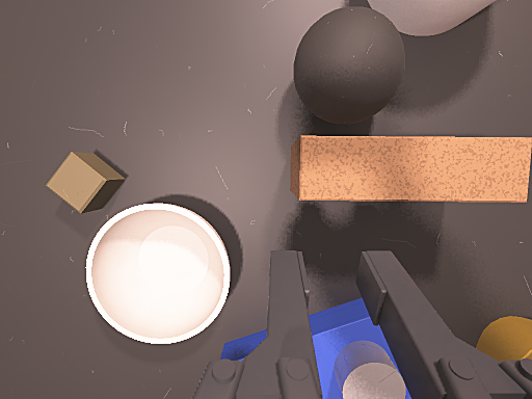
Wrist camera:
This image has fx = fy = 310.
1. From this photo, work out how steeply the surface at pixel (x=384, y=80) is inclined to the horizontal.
39 degrees
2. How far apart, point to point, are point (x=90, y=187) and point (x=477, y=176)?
0.199 meters
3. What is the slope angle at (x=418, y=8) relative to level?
88 degrees
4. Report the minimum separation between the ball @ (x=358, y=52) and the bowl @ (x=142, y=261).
0.085 meters
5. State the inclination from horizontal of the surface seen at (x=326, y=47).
34 degrees
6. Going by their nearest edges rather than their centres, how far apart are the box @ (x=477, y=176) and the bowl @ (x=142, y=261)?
0.049 meters
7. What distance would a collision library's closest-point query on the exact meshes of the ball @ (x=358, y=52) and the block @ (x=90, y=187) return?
0.120 meters
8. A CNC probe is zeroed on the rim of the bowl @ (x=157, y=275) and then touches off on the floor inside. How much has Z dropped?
0.029 meters
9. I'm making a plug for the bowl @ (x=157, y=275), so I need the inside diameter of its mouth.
0.076 meters
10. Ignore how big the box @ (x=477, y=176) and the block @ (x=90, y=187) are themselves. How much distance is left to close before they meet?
0.108 meters
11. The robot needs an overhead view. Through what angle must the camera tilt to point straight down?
6 degrees
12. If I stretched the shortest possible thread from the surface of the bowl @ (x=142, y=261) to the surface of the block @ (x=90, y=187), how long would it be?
0.017 meters
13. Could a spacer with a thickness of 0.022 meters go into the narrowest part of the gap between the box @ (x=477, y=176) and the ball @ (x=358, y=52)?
no
